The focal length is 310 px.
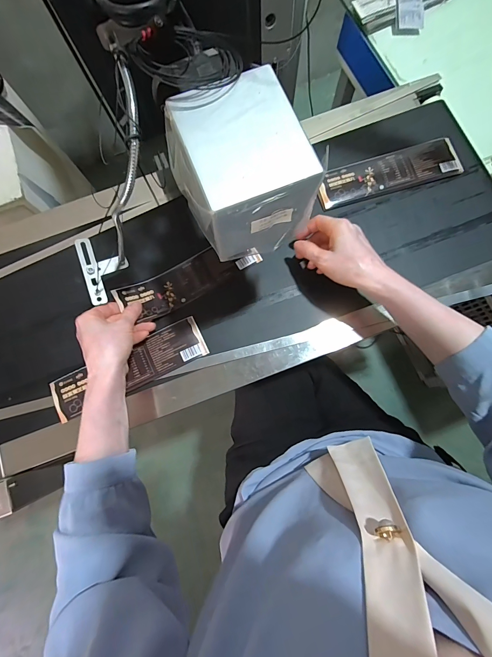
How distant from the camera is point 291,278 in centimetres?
49.3

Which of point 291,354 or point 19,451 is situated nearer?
point 291,354

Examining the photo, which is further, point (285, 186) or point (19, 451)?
point (19, 451)

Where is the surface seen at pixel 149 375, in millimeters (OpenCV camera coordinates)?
(-145, 69, 470)

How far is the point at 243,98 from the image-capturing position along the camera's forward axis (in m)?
0.253

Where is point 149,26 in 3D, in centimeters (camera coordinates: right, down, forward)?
(-8.2, -25.7, 25.9)

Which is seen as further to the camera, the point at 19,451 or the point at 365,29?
the point at 365,29

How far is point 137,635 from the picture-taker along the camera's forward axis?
26.3cm

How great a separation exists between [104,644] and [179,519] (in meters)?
0.862

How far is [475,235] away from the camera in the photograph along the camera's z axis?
1.636 feet

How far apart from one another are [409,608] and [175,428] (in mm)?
962

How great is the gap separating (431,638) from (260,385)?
41.5cm

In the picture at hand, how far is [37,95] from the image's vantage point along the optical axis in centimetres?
88.1

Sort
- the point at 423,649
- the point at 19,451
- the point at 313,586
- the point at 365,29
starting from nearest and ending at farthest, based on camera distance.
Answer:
the point at 423,649, the point at 313,586, the point at 19,451, the point at 365,29

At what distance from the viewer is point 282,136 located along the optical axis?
0.248m

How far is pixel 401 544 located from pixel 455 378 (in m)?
0.222

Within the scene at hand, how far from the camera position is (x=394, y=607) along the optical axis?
0.701 ft

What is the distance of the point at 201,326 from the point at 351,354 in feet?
2.639

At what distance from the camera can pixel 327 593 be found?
238 millimetres

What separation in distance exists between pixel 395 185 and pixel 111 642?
0.647 metres

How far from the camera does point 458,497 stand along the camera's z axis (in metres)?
0.273

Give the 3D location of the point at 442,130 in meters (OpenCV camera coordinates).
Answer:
(0.333, -0.336, 0.525)

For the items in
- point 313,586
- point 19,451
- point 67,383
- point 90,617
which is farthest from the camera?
point 19,451
